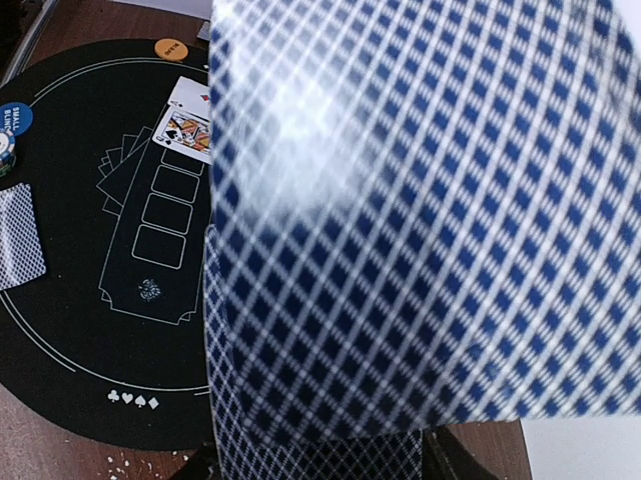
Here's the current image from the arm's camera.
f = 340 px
Tell me how far into the scene the surface at (68, 110) sits, measured from the camera. [centimetres]
The surface at (68, 110) sits about 27 centimeters away.

The surface at (102, 308) or the surface at (211, 321), which one's closer?
The surface at (211, 321), it seems.

Tell me the distance between the camera and the surface at (204, 33). [centimetres]
It's about 43 centimeters away.

Estimate depth: the surface at (65, 291). [centimetres]
Somewhere near 21 centimeters.

